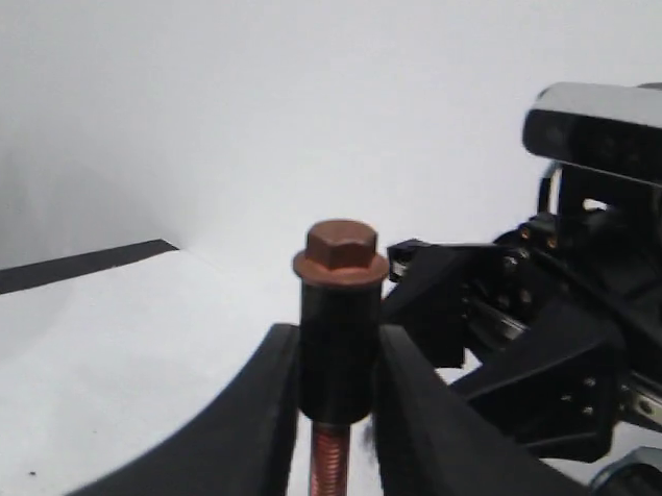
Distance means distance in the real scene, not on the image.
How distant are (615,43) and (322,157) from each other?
1.265 ft

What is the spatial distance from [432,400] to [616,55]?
613 mm

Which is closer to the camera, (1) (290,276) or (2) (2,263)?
(1) (290,276)

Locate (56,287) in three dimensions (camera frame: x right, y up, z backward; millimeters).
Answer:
(-345, -49, -656)

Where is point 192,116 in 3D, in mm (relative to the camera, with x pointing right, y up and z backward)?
(-223, 212, -822)

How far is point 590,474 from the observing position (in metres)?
0.692

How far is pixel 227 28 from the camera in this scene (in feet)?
2.479

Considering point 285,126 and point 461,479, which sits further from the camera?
point 285,126

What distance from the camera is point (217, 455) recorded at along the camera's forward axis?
0.068m

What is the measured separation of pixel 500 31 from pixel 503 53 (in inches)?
0.97

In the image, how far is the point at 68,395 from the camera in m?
0.497

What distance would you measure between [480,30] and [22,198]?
89.0 cm

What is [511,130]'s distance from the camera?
623 millimetres

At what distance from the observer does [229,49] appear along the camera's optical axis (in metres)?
0.763

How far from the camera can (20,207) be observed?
1014mm

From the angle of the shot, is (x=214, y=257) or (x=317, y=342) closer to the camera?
(x=317, y=342)

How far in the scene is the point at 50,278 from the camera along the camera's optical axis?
66.9 centimetres

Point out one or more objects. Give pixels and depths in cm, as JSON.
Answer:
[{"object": "bolt", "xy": [342, 253], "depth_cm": 10.5}]
